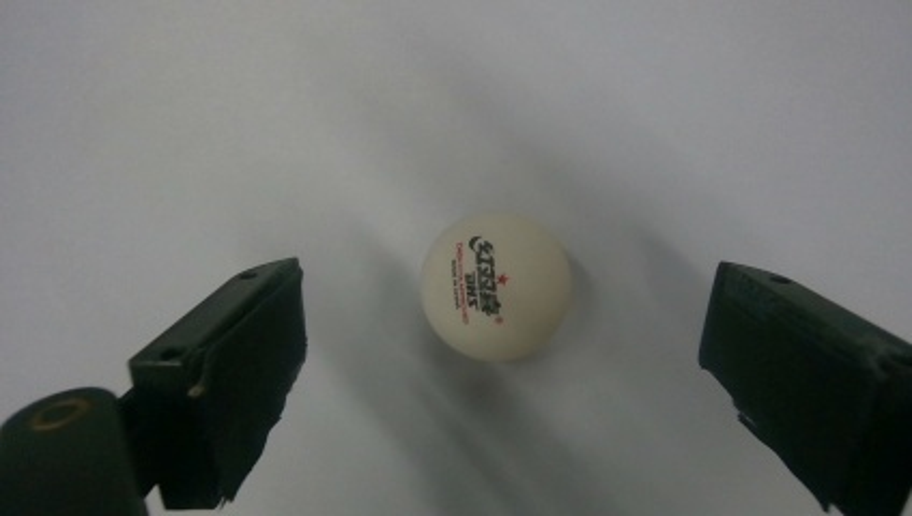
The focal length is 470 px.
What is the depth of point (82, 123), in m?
0.16
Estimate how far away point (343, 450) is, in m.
0.14
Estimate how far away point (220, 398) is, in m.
0.07
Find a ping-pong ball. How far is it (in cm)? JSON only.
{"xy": [495, 274], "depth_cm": 10.8}
